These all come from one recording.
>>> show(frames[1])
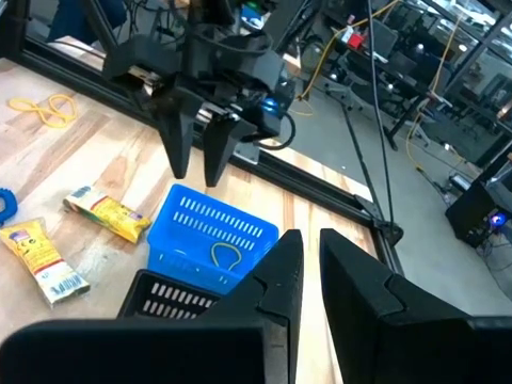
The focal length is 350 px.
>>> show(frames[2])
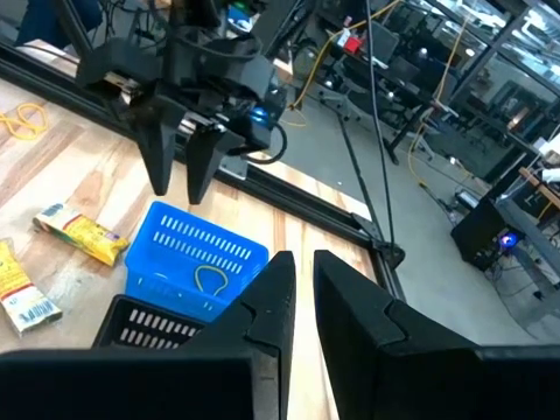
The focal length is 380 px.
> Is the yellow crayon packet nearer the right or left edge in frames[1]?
Left
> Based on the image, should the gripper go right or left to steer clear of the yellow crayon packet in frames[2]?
Right
